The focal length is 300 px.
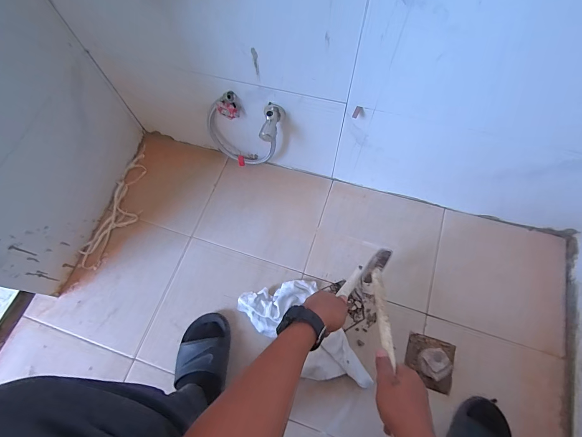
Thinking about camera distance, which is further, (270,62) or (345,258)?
(345,258)

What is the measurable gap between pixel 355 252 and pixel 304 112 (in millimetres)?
360

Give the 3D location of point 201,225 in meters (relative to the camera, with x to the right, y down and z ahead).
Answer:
(-0.233, 0.018, 0.786)

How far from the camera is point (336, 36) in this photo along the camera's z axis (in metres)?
0.46

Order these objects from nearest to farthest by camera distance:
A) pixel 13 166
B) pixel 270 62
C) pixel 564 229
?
pixel 270 62, pixel 13 166, pixel 564 229

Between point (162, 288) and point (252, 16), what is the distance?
0.60 m

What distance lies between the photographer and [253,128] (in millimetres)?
729

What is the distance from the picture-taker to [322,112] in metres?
0.61

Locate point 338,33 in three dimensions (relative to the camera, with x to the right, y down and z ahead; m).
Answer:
(0.071, -0.276, 0.453)

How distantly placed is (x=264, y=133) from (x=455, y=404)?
688mm

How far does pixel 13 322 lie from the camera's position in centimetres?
72.4

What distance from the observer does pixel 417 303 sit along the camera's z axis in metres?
0.72

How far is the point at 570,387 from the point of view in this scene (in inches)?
24.79

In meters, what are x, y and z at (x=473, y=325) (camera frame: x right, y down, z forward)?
(0.422, 0.248, 0.703)

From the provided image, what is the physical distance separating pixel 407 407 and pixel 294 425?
0.32 m

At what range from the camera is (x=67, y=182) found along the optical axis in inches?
27.95

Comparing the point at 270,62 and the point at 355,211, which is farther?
the point at 355,211

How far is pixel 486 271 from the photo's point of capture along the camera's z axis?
0.74m

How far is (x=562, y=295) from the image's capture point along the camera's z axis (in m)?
0.72

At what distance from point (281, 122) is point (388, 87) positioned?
24.8 cm

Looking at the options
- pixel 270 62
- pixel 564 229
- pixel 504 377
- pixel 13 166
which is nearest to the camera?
pixel 270 62

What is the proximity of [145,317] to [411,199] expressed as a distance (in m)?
0.72
